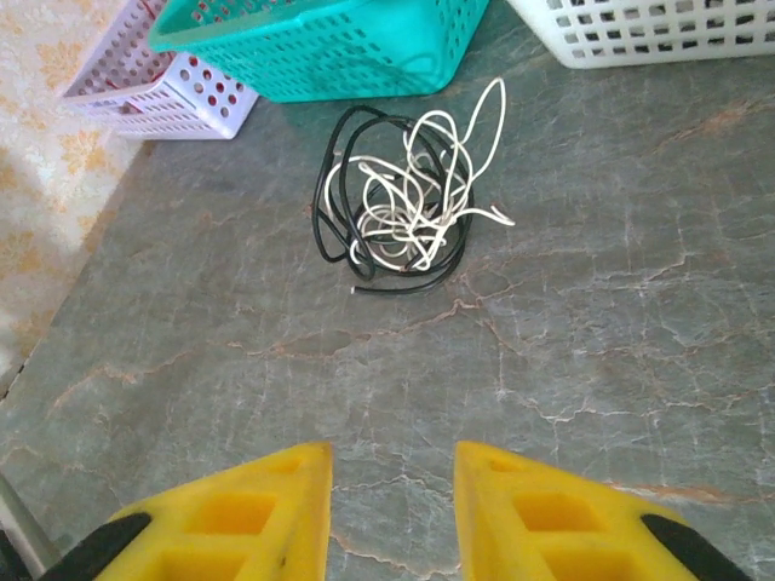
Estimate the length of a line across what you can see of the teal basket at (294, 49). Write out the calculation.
Physical size ≈ 22.6 cm
Edges: (159, 51), (464, 51)
Apparent size = 464 − 159 = 305 px
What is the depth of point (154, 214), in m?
0.470
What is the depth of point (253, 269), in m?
0.352
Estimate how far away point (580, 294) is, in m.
0.220
